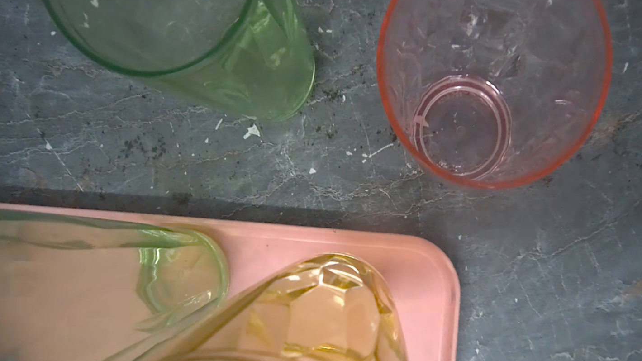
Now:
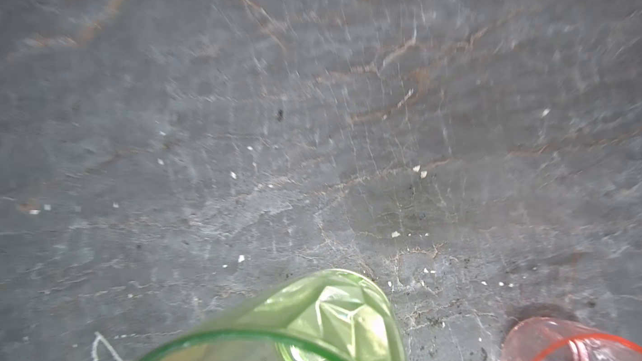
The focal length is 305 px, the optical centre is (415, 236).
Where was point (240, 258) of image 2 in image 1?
hidden
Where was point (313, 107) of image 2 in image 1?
out of view
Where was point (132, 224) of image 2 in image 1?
out of view
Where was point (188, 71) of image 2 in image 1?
out of view
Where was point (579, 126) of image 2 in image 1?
out of view
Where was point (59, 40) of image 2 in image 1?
out of view
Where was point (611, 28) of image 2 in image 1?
out of view
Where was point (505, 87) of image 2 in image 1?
out of view
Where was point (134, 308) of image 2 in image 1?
out of view
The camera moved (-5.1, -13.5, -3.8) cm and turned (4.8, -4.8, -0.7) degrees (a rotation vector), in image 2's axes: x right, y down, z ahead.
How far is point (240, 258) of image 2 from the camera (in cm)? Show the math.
Same point in image 1: hidden, so can't triangulate
Depth ≈ 26.6 cm
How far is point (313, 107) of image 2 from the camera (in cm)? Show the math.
Same point in image 1: out of view, so can't triangulate
Depth ≈ 26.3 cm
